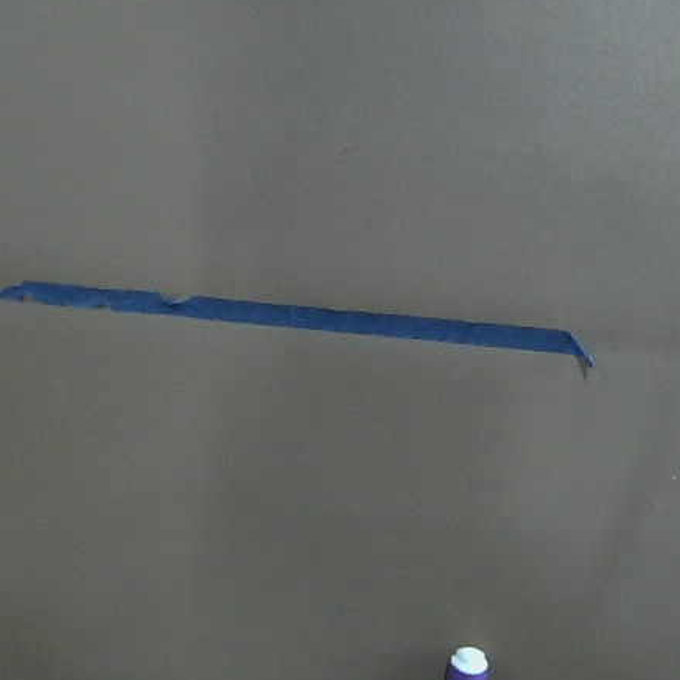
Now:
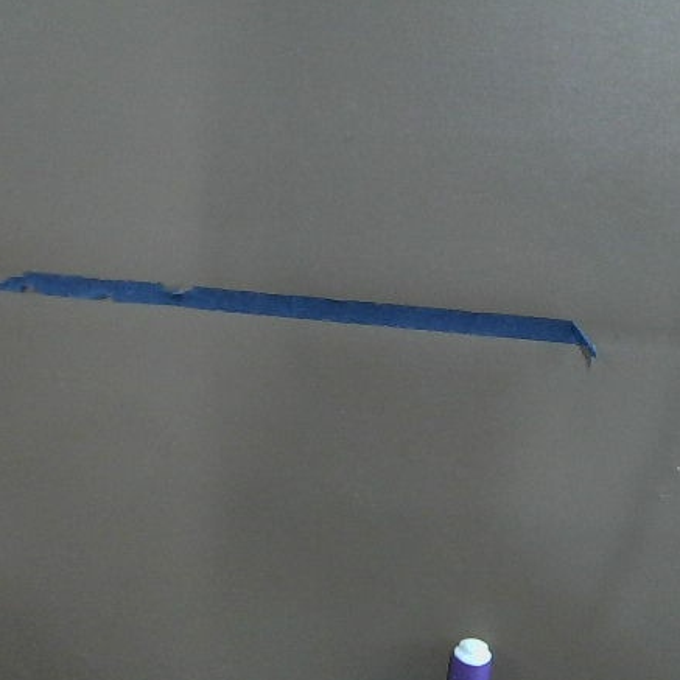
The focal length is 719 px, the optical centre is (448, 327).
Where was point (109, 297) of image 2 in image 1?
[108, 307]
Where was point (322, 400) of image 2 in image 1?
[320, 410]
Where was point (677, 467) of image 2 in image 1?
[673, 477]
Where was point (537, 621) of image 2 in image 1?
[534, 630]
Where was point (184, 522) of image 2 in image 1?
[182, 530]
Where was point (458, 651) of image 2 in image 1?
[454, 659]
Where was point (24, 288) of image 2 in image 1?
[22, 297]
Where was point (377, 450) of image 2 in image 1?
[374, 459]
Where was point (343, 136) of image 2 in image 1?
[341, 147]
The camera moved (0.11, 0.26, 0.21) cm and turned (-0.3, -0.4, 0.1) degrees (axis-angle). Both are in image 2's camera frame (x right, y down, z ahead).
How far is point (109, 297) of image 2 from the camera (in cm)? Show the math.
Same point in image 1: (108, 307)
Lens distortion: small
Corrected for the turn = (108, 307) rotated by (0.3, 0.4, -0.1) degrees = (114, 304)
Disparity in y = 304 - 297 = 7 px, too small to triangulate
Depth by eye ≈ 32.6 cm
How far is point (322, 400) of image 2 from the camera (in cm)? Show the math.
Same point in image 1: (320, 410)
Lens distortion: small
Corrected for the turn = (320, 410) rotated by (0.3, 0.4, -0.1) degrees = (325, 406)
Disparity in y = 406 - 400 = 6 px, too small to triangulate
Depth by eye ≈ 31.7 cm
